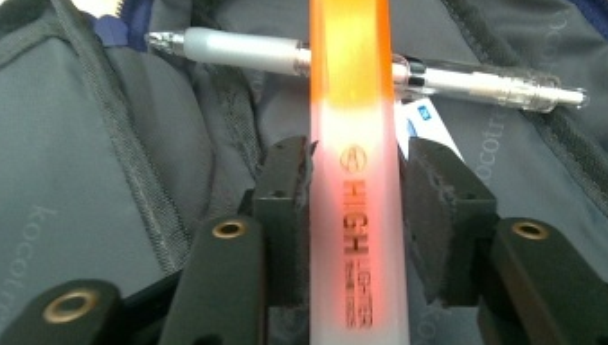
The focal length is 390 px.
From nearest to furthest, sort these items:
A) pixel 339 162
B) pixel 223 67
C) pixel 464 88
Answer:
pixel 339 162, pixel 464 88, pixel 223 67

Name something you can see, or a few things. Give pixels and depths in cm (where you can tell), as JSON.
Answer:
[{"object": "blue zip", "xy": [139, 6], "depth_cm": 14.1}, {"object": "clear plastic ballpoint pen", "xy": [249, 53]}, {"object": "orange translucent plastic highlighter", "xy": [353, 185], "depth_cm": 9.8}]

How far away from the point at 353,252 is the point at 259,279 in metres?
0.036

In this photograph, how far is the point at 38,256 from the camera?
0.114 metres

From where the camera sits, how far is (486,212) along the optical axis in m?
0.074

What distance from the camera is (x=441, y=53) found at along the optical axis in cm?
14.2

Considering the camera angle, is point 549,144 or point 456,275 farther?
point 549,144

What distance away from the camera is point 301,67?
0.135 m

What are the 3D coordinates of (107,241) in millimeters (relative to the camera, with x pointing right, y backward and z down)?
(-53, -109, 19)

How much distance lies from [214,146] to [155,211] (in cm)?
4.0

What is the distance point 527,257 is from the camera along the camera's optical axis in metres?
0.064

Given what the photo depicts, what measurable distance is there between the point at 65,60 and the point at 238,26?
65 mm

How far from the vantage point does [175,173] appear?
121 millimetres

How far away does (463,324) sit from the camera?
113mm

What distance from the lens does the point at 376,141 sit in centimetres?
10.1

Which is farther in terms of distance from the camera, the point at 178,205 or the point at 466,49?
the point at 466,49

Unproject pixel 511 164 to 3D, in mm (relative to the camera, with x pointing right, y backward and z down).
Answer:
(71, -128, -3)

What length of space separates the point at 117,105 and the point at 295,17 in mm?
78
